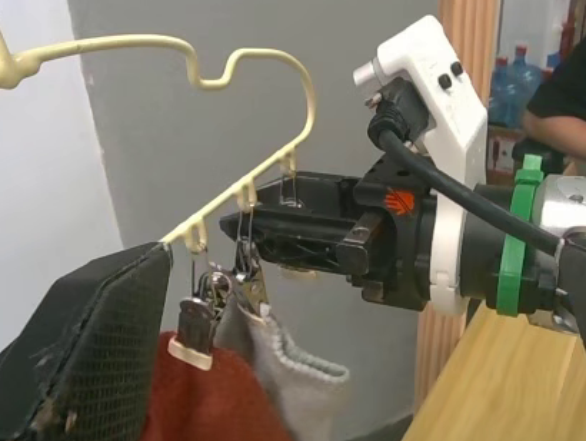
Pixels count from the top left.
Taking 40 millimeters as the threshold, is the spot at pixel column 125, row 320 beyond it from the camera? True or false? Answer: true
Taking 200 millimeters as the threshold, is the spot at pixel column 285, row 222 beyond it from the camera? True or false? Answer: true
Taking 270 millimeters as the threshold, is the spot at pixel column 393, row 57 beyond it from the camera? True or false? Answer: false
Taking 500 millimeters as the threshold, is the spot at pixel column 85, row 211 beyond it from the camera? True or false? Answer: true
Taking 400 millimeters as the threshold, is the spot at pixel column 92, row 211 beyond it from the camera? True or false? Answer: true
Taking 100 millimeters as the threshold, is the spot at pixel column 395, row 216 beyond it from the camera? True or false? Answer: true
